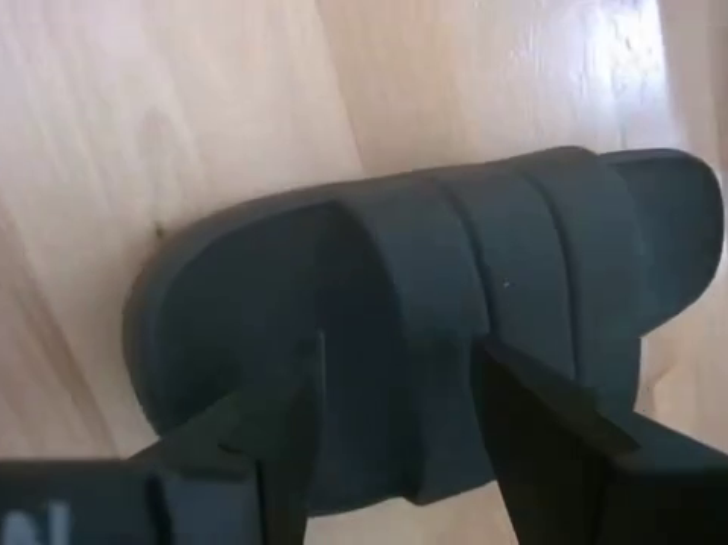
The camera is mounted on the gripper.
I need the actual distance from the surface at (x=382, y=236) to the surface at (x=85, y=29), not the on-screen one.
It comes to 8.8 cm.
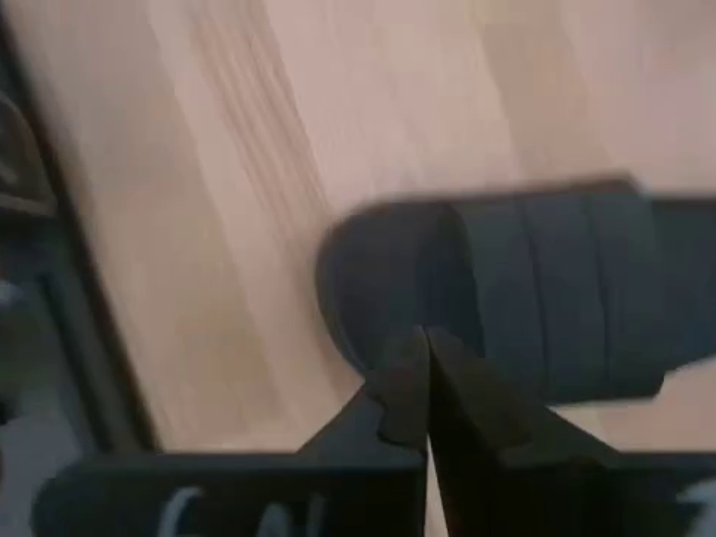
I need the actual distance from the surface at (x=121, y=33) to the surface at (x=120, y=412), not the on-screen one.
It comes to 15.8 cm.
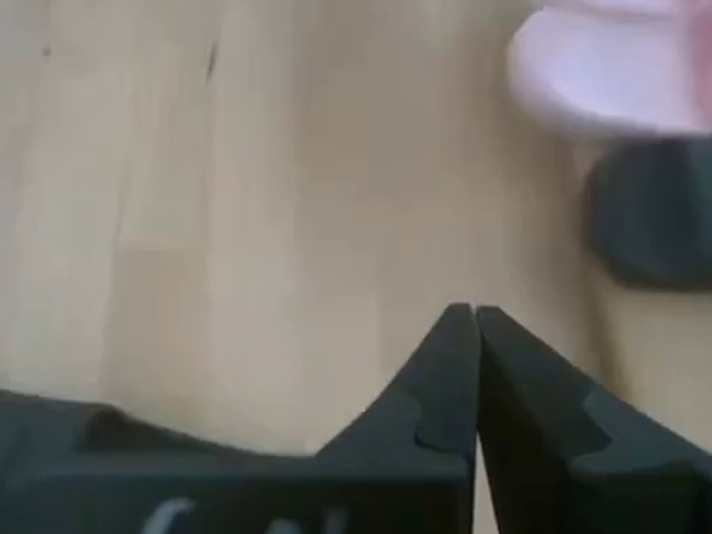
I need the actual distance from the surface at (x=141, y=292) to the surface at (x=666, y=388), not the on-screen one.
It comes to 29.4 cm.
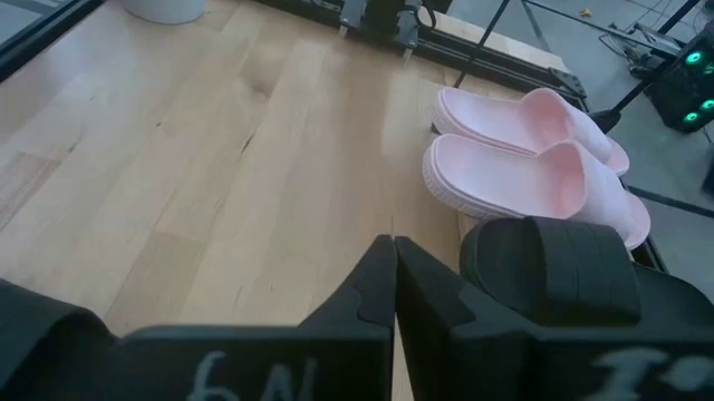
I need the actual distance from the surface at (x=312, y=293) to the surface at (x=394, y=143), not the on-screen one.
It comes to 22.0 cm.
